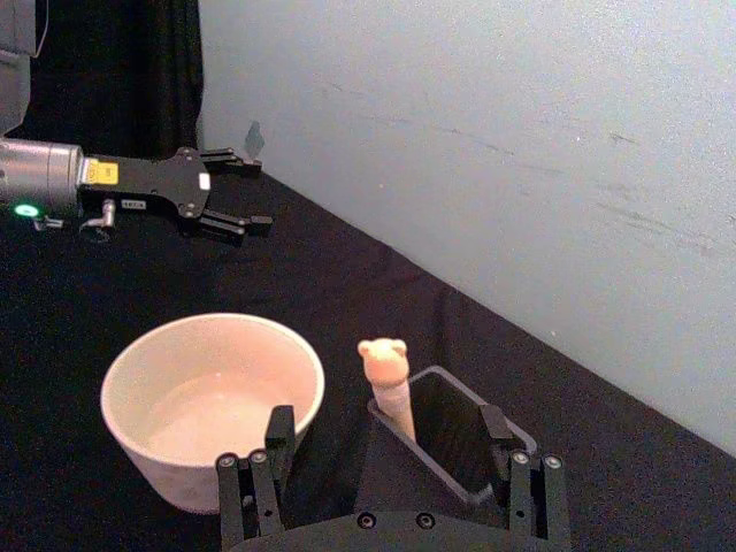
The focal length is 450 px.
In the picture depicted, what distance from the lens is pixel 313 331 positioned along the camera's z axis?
454 mm

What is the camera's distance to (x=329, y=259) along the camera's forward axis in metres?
0.585

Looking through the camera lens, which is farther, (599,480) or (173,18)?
(173,18)

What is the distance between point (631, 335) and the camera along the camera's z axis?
1.421ft

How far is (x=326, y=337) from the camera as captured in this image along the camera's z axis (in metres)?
0.449

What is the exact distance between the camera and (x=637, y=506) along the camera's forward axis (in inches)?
12.94

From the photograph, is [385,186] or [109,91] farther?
[109,91]

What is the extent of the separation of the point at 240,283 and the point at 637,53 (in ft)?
1.431

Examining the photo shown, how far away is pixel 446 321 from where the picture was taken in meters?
0.500

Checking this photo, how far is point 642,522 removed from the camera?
0.318m

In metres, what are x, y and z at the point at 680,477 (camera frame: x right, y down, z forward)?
(0.250, 0.160, 0.357)

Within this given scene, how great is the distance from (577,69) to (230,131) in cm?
68.1

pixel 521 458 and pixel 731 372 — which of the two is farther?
pixel 731 372

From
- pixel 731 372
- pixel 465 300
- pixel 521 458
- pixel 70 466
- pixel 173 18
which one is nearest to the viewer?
pixel 521 458

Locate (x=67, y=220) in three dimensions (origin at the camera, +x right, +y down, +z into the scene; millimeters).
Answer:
(-243, -46, 365)

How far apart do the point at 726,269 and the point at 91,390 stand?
519 millimetres

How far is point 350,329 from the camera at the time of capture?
46.5cm

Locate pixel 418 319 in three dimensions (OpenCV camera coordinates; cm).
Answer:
(5.7, 4.7, 49.5)

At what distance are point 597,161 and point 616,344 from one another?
0.589ft

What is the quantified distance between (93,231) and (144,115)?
27.39 inches

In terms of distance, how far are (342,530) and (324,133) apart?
0.658 metres

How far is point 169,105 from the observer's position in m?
0.911

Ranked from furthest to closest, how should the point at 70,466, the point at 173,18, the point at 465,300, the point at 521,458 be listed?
the point at 173,18, the point at 465,300, the point at 70,466, the point at 521,458
